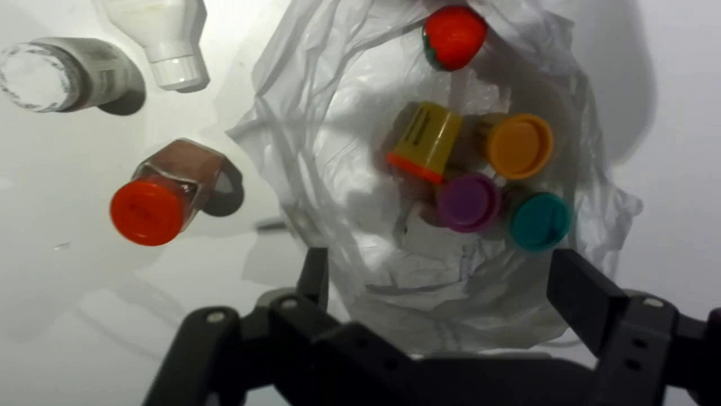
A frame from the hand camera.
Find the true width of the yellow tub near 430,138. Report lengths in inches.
1.7
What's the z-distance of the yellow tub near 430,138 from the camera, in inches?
12.9
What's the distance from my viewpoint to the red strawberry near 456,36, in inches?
11.9
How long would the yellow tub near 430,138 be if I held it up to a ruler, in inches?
2.3
